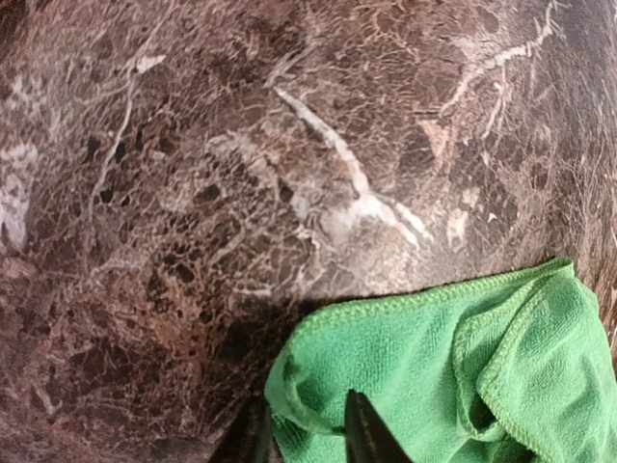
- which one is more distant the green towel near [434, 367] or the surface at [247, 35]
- The green towel near [434, 367]
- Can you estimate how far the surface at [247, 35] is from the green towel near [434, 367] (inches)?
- Around 5.3 in
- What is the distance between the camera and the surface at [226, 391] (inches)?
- Around 3.7 in
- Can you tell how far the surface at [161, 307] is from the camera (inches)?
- Around 3.4 in
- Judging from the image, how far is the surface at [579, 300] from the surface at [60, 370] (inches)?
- Around 8.1 in
